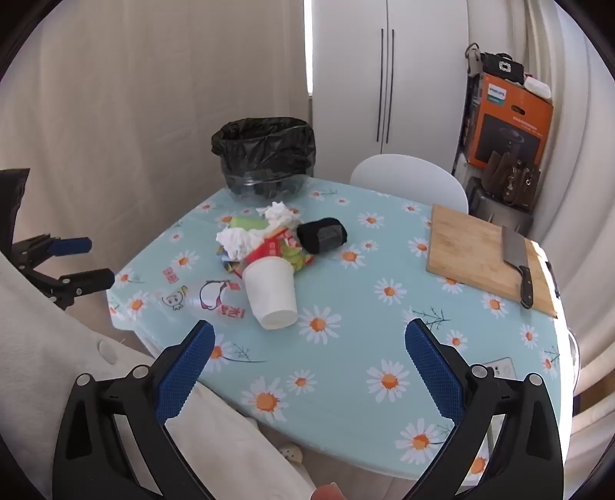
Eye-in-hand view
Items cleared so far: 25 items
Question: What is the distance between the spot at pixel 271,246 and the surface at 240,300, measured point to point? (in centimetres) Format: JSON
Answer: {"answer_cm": 10.3}

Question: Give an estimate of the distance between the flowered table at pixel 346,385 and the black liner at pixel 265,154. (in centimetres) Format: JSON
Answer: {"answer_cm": 44.7}

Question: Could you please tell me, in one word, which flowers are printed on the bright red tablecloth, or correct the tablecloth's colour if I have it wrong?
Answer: Blue

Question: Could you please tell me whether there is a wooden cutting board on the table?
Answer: Yes, there is a wooden cutting board on the table.

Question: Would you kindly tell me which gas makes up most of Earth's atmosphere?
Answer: Nitrogen makes up most of Earth's atmosphere.

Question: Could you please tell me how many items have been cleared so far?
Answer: So far, 25 items have been cleared.

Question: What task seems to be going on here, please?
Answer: Clearing rubbish off the table

